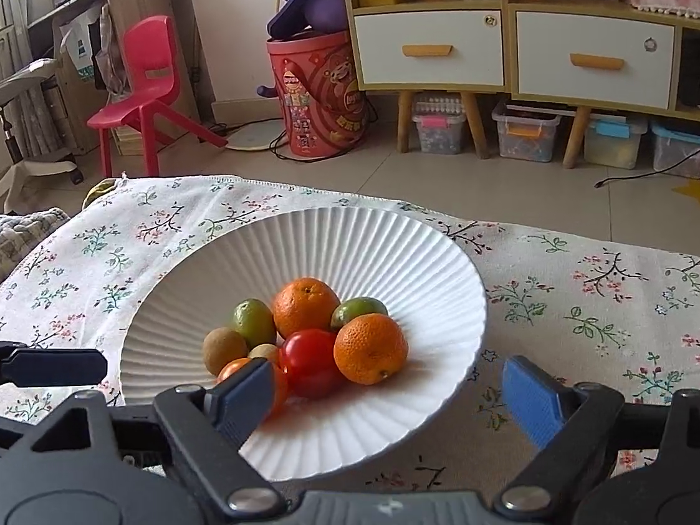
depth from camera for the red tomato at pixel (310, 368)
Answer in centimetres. 23.2
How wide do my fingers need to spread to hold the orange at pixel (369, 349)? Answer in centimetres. 3.6
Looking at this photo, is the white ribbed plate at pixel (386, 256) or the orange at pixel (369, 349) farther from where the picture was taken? white ribbed plate
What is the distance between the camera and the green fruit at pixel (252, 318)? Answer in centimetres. 26.7
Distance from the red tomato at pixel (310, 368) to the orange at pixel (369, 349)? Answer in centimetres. 3.6
